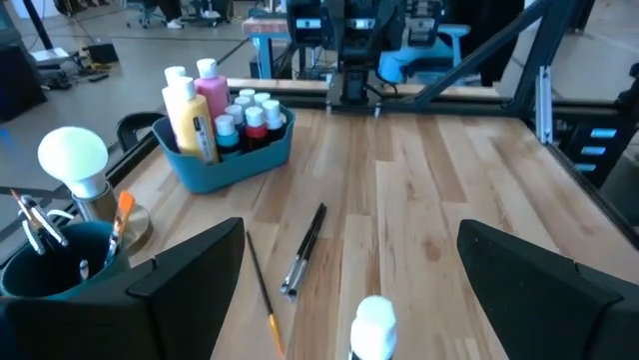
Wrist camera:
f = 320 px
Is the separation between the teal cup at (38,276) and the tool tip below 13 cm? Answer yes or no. no
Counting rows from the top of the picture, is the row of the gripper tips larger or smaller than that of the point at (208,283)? smaller
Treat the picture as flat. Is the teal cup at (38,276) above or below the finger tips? below
